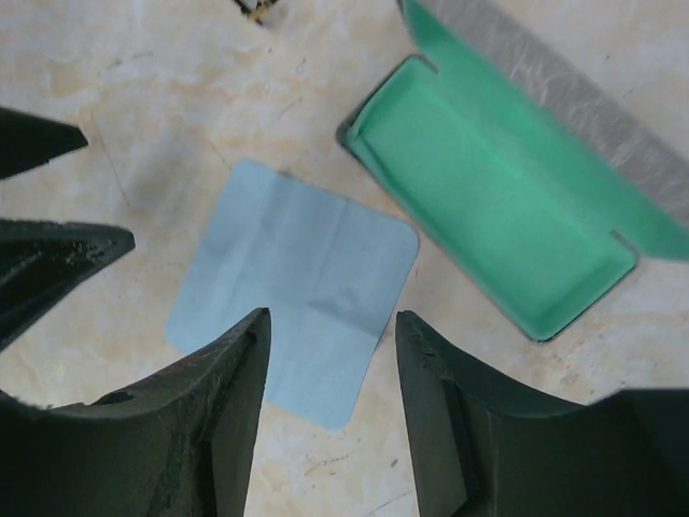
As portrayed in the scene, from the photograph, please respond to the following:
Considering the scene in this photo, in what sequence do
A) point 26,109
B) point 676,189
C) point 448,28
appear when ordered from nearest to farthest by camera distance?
point 676,189, point 448,28, point 26,109

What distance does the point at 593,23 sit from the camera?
0.715 ft

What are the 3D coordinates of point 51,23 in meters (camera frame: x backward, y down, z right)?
(-0.313, -0.179, -0.220)

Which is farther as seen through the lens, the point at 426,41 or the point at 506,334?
the point at 506,334

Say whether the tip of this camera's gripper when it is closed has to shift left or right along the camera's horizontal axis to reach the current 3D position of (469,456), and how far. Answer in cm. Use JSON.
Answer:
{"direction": "right", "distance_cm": 2.4}

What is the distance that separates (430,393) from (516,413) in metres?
0.032

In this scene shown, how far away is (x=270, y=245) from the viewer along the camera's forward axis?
26.7 centimetres

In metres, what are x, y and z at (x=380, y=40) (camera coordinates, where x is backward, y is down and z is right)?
(-0.248, -0.131, 0.021)

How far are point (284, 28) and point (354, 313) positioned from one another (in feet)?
0.602

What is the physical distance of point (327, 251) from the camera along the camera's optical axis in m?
0.257

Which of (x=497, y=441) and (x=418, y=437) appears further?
(x=418, y=437)

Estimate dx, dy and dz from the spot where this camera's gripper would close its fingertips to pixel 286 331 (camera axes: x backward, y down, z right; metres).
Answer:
(-0.115, 0.023, -0.032)

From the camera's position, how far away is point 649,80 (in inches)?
8.33

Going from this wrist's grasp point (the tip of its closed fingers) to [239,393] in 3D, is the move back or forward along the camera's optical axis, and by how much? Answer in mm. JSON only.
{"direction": "back", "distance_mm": 49}

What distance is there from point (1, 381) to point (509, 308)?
0.378 meters

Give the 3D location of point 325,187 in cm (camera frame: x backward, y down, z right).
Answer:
(-25.7, -4.5, -1.1)

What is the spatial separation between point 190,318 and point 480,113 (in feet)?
0.715

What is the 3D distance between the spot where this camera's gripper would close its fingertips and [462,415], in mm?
81

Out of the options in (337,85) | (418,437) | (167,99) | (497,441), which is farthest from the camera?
(167,99)

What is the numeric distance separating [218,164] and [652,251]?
0.246 metres

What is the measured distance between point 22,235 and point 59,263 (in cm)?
1.9

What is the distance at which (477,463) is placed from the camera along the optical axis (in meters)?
0.064

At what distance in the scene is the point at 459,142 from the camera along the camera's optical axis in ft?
0.768

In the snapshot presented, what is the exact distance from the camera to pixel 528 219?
22.5 cm

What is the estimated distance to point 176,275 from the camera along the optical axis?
0.285 metres

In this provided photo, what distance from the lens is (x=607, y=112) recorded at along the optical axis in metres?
0.142
